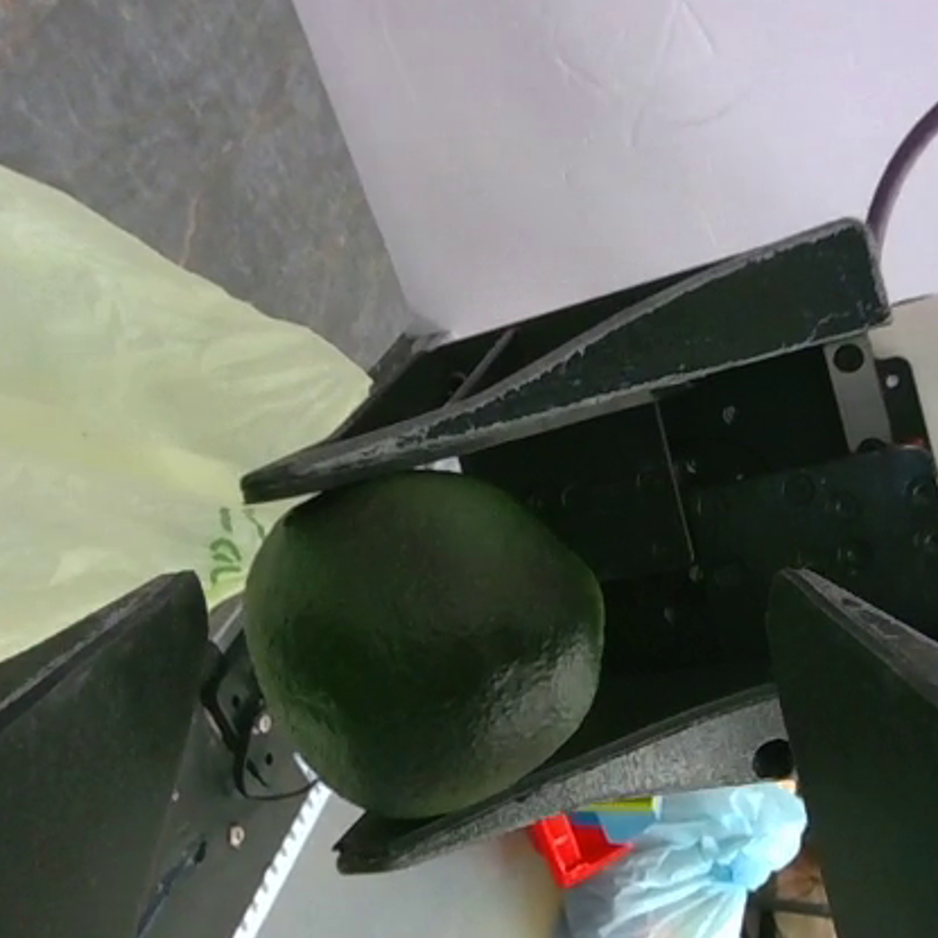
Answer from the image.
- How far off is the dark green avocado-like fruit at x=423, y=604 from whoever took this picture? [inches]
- 5.6 in
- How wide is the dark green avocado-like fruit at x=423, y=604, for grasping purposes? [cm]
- 5.0 cm
